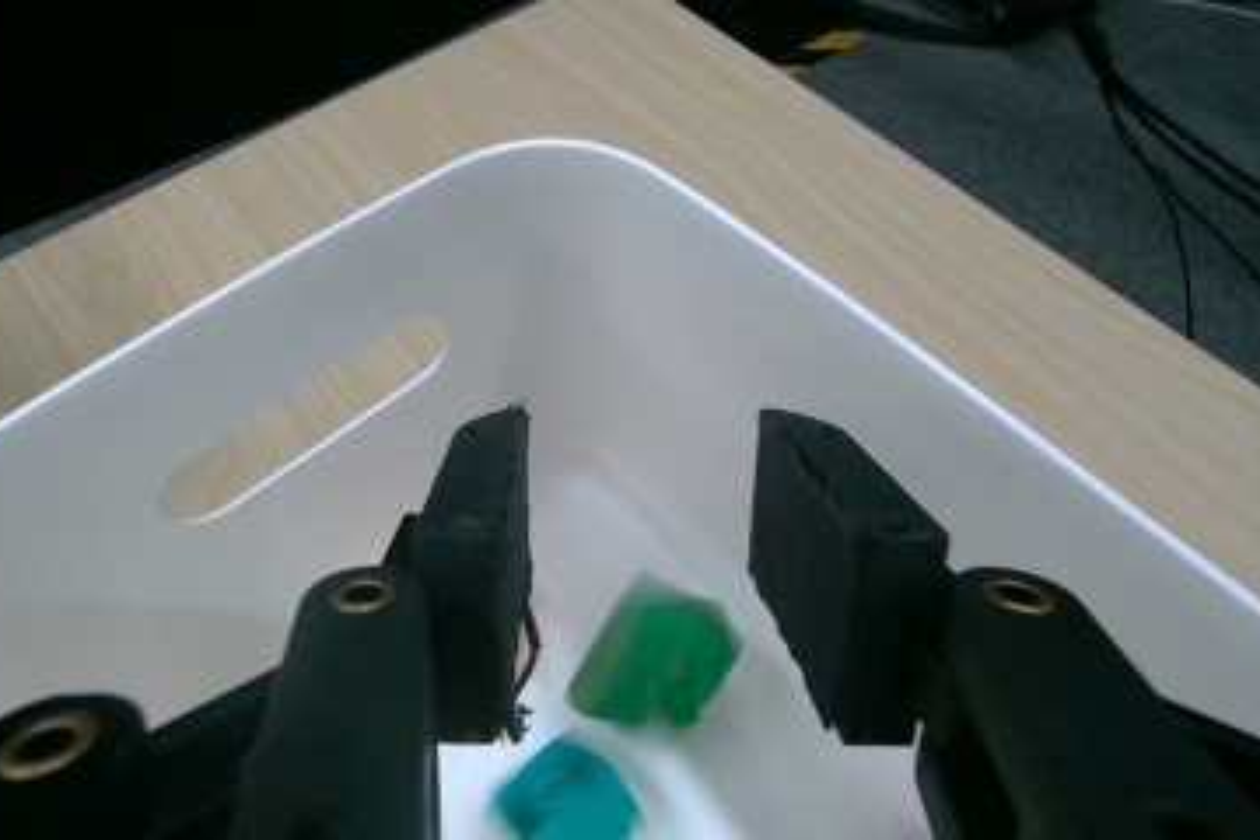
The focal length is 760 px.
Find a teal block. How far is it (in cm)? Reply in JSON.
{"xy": [572, 796], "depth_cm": 22.6}
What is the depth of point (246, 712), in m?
0.064
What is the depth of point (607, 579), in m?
0.267
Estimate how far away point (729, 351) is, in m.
0.186
